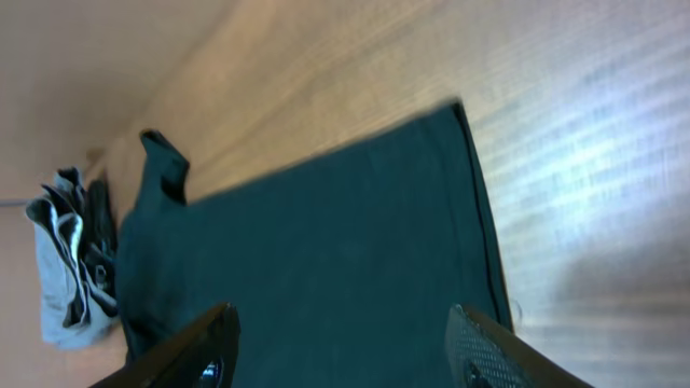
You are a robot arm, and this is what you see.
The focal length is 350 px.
(1) Quick one: fingertip distance to the cloth @ 346,246? Reply in plain English.
Solution: The gap is 194mm.
